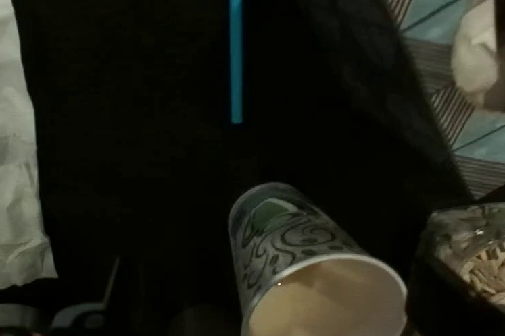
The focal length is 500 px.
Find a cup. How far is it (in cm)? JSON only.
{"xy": [321, 292], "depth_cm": 29.2}
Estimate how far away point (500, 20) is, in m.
0.26
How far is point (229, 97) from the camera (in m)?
0.31
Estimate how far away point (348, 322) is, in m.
0.28
